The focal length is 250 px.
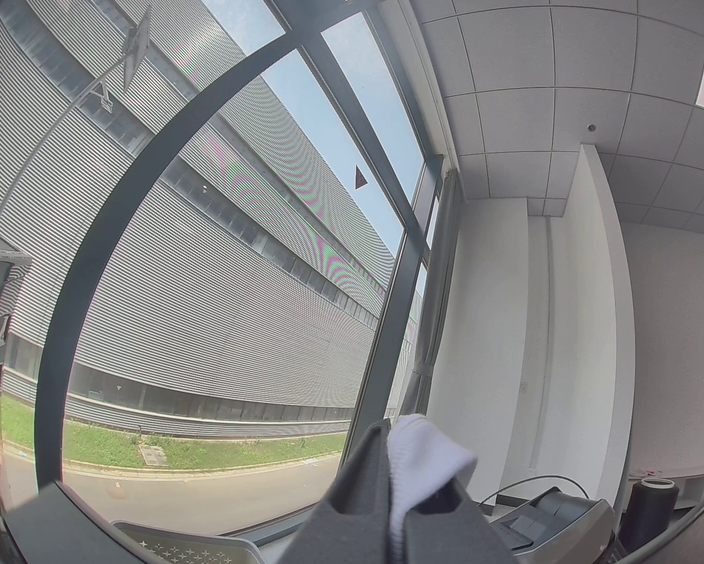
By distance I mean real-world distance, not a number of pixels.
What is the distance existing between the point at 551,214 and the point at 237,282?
3026 mm

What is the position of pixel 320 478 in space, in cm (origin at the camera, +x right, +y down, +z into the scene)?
(-20.1, 103.9, 108.9)

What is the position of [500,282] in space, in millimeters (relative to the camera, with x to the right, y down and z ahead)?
(1309, 0, 1921)

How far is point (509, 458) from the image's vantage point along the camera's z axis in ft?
4.869

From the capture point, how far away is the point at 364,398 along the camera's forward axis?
1.402 m

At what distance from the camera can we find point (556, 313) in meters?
1.757

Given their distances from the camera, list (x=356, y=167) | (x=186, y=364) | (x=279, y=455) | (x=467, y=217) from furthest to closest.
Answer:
(x=467, y=217) > (x=356, y=167) > (x=279, y=455) > (x=186, y=364)

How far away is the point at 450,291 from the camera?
6.896 feet

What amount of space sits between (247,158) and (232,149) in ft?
0.206

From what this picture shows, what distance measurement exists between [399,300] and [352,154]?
38.57 inches

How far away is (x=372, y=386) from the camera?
1446mm

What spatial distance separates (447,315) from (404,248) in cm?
73.5

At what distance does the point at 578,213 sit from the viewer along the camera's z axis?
1.575m

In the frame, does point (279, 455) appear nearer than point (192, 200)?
No

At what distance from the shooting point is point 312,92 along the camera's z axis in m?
0.982

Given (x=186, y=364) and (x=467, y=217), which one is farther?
(x=467, y=217)

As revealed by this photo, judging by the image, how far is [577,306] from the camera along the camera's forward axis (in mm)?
1489

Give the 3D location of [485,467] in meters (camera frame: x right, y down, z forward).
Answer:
(0.945, 1.388, 1.353)

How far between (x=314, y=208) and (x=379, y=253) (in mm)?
623

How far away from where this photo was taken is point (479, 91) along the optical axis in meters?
1.449

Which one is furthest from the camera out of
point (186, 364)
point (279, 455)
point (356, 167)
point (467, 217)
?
point (467, 217)

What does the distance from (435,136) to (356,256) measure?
156.4cm

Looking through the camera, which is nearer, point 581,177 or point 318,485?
point 318,485
